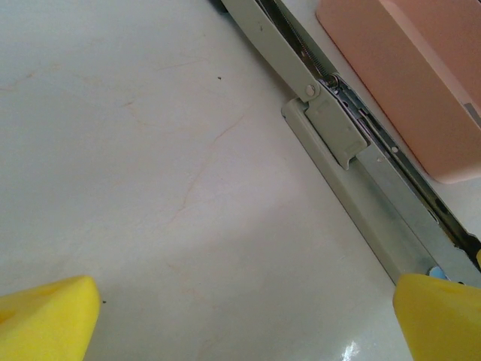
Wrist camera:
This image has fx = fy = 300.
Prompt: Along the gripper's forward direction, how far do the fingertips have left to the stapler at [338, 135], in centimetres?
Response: 7.9 cm

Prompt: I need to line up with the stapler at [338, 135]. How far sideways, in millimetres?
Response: 48 mm to the right

